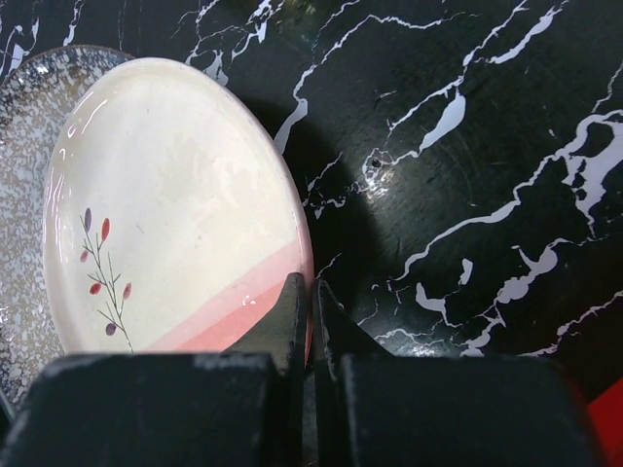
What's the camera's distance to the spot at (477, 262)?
160 mm, roughly.
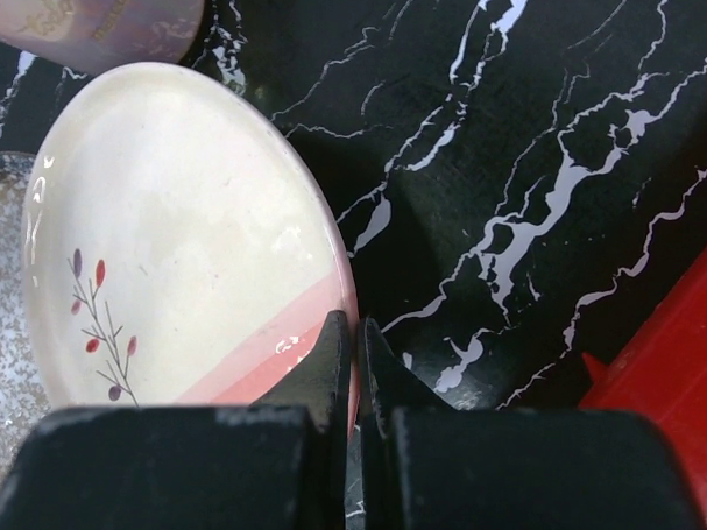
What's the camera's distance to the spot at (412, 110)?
196 mm, roughly.
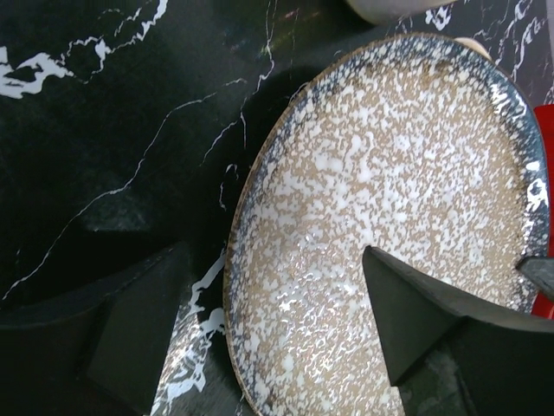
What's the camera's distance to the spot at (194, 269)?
157 mm, roughly.
